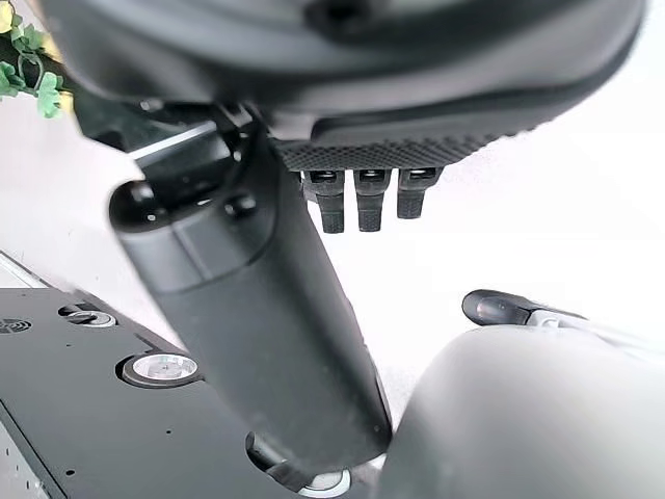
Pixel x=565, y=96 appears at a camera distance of 5.4 centimeters.
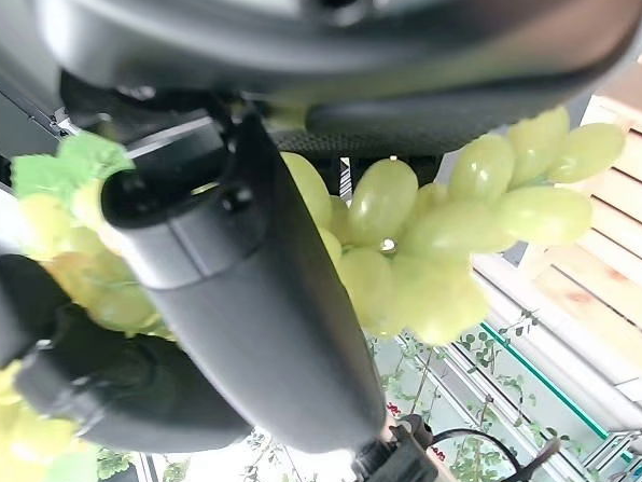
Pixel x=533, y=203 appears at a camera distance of 10.6 centimeters.
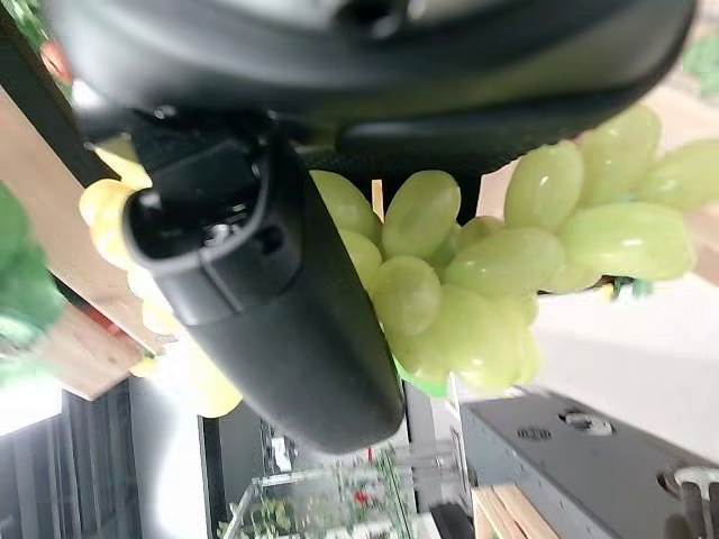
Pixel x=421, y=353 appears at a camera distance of 9.2 centimeters.
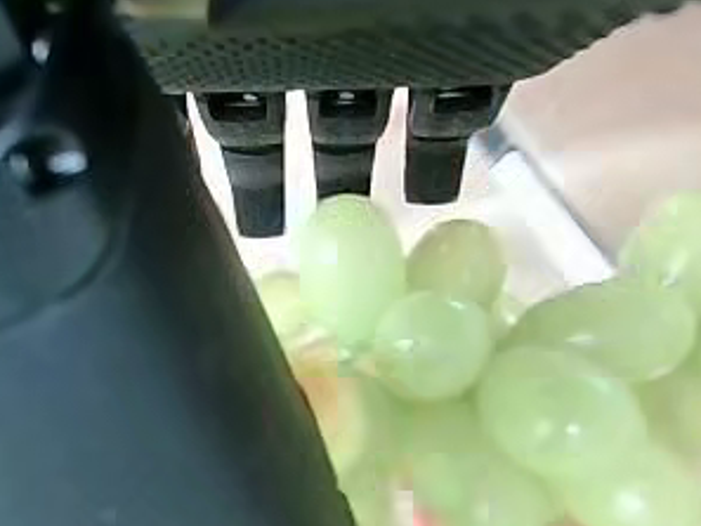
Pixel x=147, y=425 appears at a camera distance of 6.0 centimeters.
